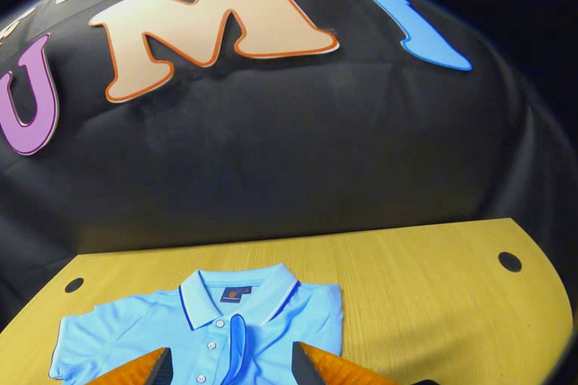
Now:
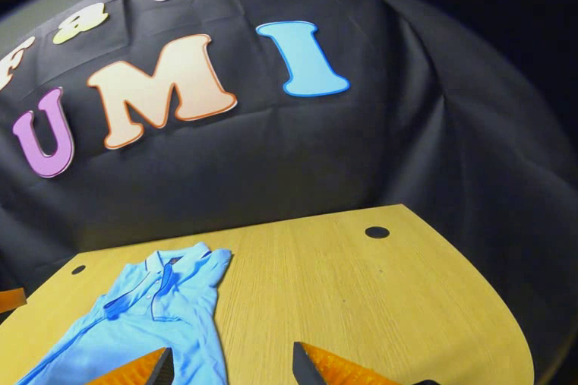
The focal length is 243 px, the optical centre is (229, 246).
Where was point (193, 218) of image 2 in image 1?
[252, 217]
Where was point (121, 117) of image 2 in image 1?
[136, 56]
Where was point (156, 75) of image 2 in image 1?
[200, 1]
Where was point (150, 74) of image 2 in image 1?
[190, 0]
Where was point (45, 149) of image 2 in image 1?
[24, 116]
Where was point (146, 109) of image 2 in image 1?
[181, 42]
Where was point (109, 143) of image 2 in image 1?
[114, 94]
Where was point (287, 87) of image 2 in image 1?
[406, 45]
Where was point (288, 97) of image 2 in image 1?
[410, 57]
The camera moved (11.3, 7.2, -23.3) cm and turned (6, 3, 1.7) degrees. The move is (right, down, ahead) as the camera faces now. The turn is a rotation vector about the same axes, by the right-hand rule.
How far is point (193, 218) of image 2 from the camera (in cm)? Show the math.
Match in image 1: (252, 217)
Lens distortion: small
With the camera's turn undone = (252, 217) rotated by (-6, -3, -1.7) degrees = (239, 242)
Parallax in x = 239 - 193 = 46 px
Pixels from centre = 239 - 229 = 10 px
Depth = (focal length × move right - pixels from centre × move ahead) / parallax = (243 × 11.3 - 10 × (-23.3)) / 46 = (2745.9 - (-233)) / 46 = 2978.9 / 46 = 64.8 cm
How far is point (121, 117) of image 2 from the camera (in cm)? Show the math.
Match in image 1: (136, 56)
Lens distortion: too large to triangulate
Estimated depth ≈ 49.1 cm
